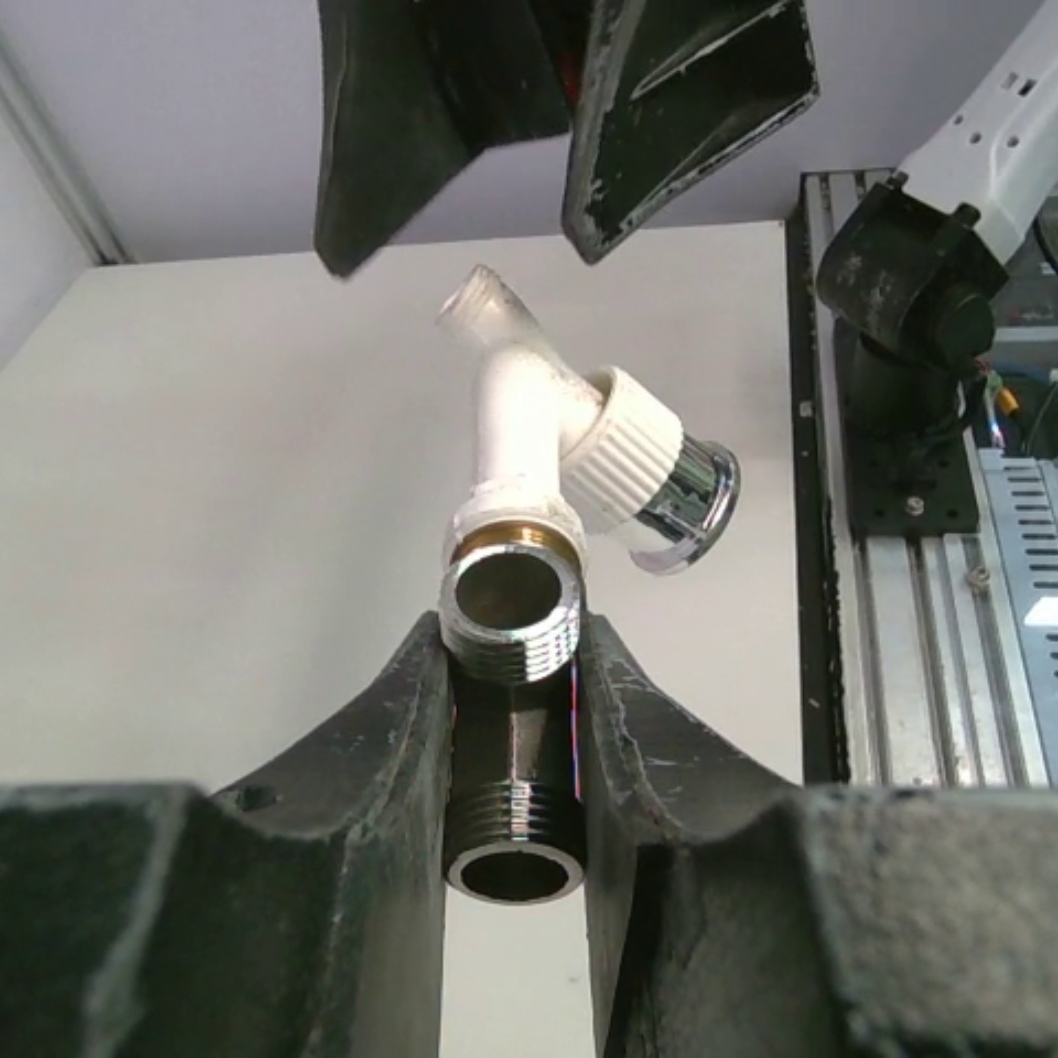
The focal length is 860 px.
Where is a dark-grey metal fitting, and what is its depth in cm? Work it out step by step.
Pixel: (691, 508)
Edge pixels: (649, 571), (726, 448)
Apparent size = √((726 - 649)² + (571 - 448)²) = 145 px
True size ≈ 3.8 cm
Distance from the camera = focal length × true size / apparent size = 860 × 3.8 / 145 = 22.5 cm
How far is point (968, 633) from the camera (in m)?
0.46
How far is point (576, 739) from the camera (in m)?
0.13
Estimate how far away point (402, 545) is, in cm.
56.7
